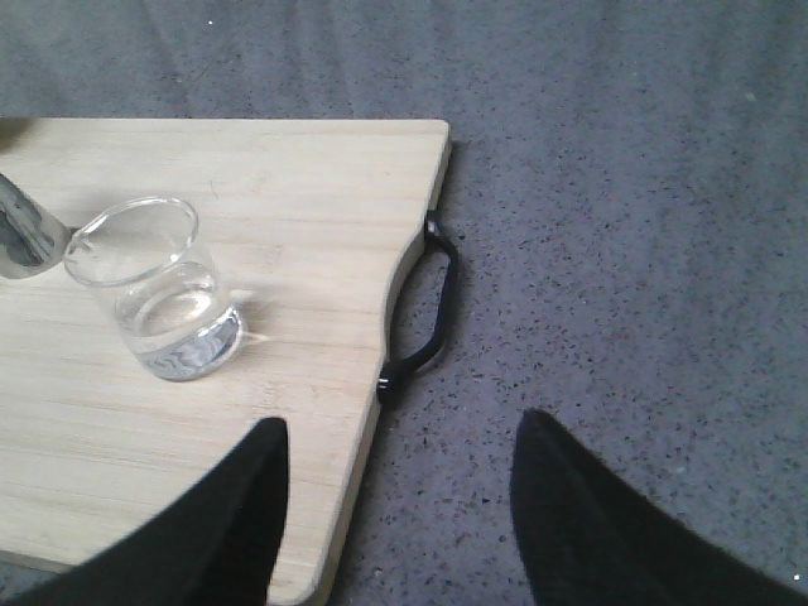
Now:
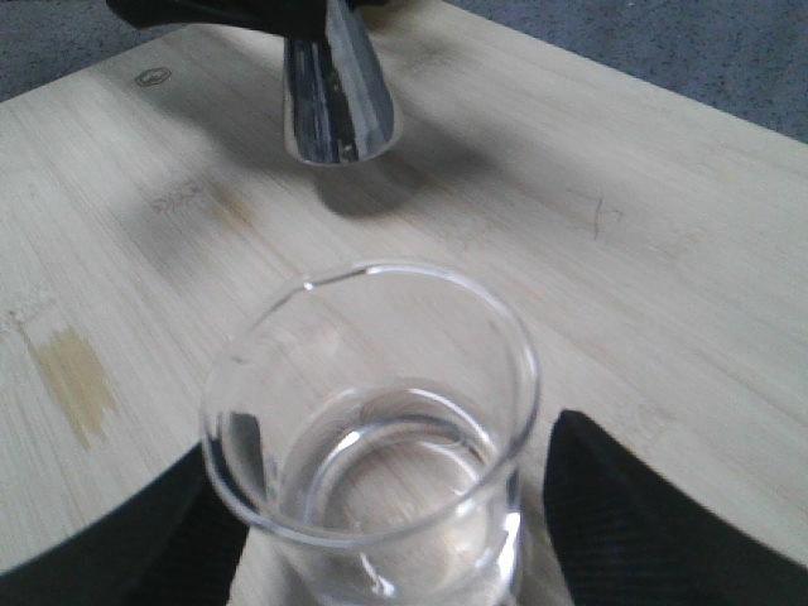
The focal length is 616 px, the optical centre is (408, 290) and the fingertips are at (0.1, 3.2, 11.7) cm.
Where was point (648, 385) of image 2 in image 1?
[266, 240]
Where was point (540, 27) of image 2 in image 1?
[129, 112]
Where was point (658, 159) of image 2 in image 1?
[231, 152]
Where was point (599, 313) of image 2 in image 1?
[234, 227]
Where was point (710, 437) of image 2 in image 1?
[300, 246]
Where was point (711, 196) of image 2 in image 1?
[263, 158]
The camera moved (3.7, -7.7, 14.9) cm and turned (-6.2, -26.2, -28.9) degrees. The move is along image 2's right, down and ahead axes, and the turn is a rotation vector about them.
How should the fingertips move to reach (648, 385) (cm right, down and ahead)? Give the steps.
In image 1: (266, 240)
Lens distortion: small
With the camera's turn undone = (266, 240) rotated by (6.2, 26.2, 28.9) degrees = (602, 180)
Shift in y = 180 - 385 = -205 px
Pixels from centre = 180 - 290 = -110 px
Depth = (focal length * move down - pixels from centre * move ahead) / shift = (616 * (-7.7) - (-110) * 14.9) / (-205) = (-4743.2 - (-1639)) / (-205) = -3104.2 / (-205) = 15.1 cm
Right of the camera = (x - centre x) * depth / focal length = (648 - 408) * 15.1 / 616 = 5.9 cm
Down from the camera = (y - centre y) * depth / focal length = (385 - 290) * 15.1 / 616 = 2.3 cm
From the fingertips = (right, down, depth) - fingertips = (5.9, 2.3, 15.1) - (0.1, 3.2, 11.7) = (5.8, -0.9, 3.4) cm
Is that point where the fingertips would close? no
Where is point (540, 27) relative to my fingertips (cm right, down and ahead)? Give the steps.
In image 1: (129, 112)
Lens distortion: small, but there's too little parallax to triangulate reliably
Depth: about 31.8 cm
Right of the camera: about 6.8 cm
Down from the camera: about -13.4 cm
From the fingertips = (right, down, depth) - fingertips = (6.8, -13.4, 31.8) - (0.1, 3.2, 11.7) = (6.7, -16.6, 20.1) cm
Is that point where the fingertips would close? no
